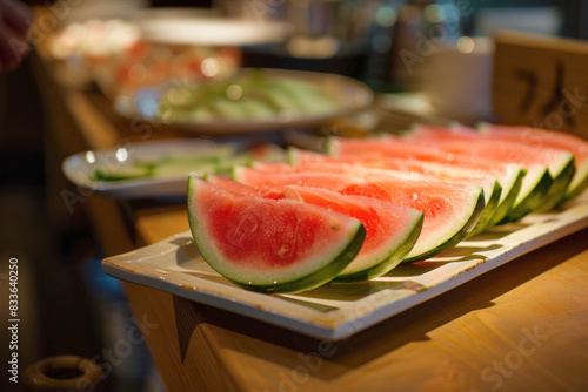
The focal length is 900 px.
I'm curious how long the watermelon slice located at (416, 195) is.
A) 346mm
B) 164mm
B

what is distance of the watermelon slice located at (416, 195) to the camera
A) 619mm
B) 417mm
A

